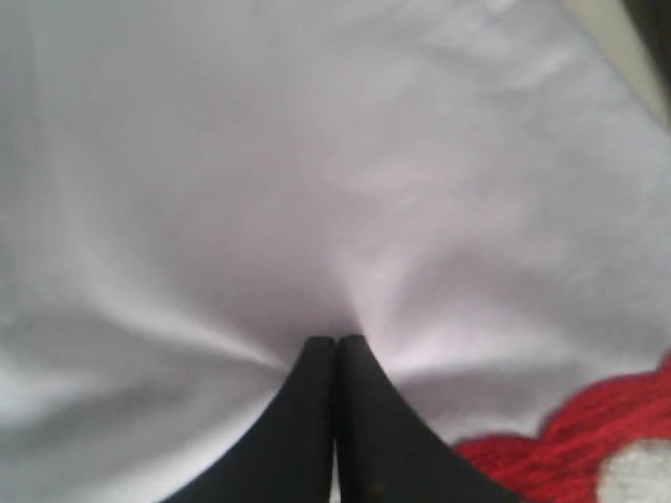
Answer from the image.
**Question:** Please determine how far apart the spot at pixel (469, 33) and the spot at pixel (57, 58) are. (Unit: inches) Format: JSON
**Answer:** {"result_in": 4.1}

**Question:** I'd like the distance from the camera to the spot at pixel (141, 91). (Unit: inches) Format: JSON
**Answer:** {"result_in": 4.9}

**Question:** How far apart, point to point, are the cloth near (315, 157) and the spot at pixel (141, 91)? (Unit: inches) Format: JSON
**Answer:** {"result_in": 1.7}

**Question:** Tell me the distance from the camera to the cloth near (315, 157). (Unit: inches) Format: JSON
**Answer:** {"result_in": 5.0}

